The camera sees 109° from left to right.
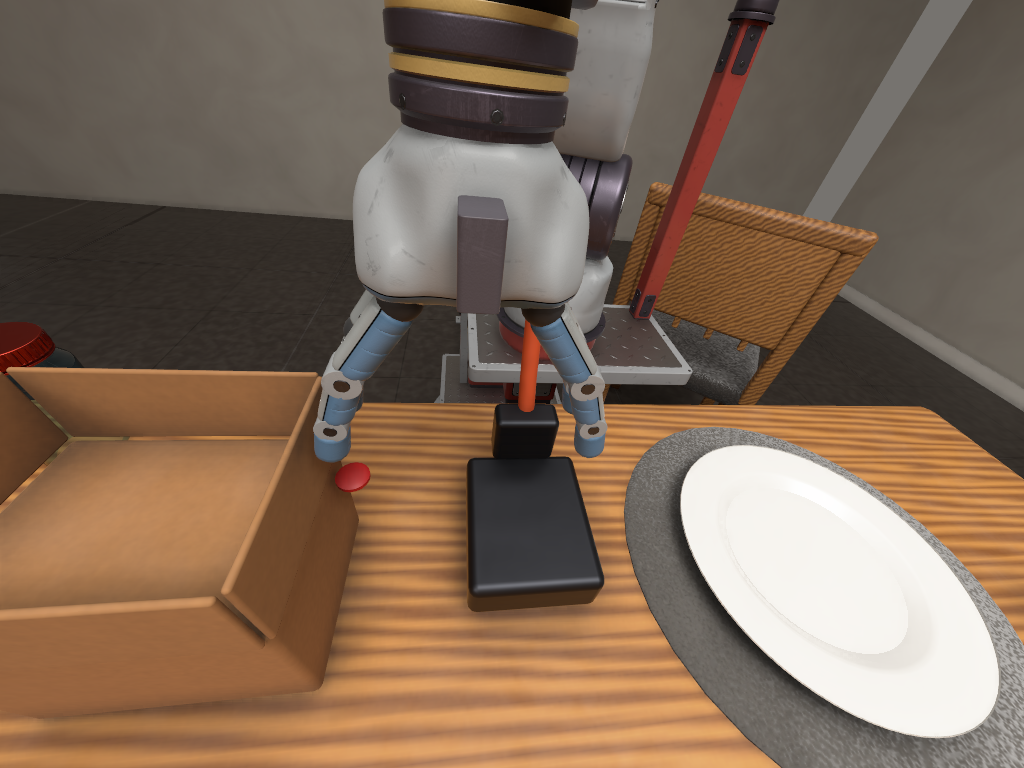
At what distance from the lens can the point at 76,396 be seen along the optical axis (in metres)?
0.23

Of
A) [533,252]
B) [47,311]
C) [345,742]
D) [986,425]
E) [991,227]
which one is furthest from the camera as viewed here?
[991,227]

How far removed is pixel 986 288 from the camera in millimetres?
2154

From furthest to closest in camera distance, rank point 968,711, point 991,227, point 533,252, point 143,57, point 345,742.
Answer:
point 143,57
point 991,227
point 968,711
point 345,742
point 533,252

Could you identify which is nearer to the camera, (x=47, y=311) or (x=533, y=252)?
(x=533, y=252)

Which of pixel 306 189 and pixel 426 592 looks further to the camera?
pixel 306 189

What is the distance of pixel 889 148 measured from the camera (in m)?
2.65

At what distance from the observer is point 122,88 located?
2399 millimetres

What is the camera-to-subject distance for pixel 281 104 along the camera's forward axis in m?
2.53

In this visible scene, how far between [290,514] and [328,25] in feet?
10.80

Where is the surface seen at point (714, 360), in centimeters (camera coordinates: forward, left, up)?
(120.2, -65.9, 7.6)

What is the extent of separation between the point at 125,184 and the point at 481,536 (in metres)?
4.07

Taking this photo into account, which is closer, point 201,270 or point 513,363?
point 513,363

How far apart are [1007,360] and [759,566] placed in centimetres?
308.0

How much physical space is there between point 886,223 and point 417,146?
3888 millimetres

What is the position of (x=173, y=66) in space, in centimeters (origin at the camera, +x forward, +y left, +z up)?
(235.6, 215.9, 202.5)

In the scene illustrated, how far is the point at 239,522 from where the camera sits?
0.22 m

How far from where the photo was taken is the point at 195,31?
226.5 cm

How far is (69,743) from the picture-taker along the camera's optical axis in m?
0.23

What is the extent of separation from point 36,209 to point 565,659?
429.0 cm

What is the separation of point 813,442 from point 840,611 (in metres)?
0.24

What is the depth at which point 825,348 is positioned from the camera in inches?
90.01

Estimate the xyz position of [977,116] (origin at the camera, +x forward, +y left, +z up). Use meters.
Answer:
(2.202, -2.776, 1.595)
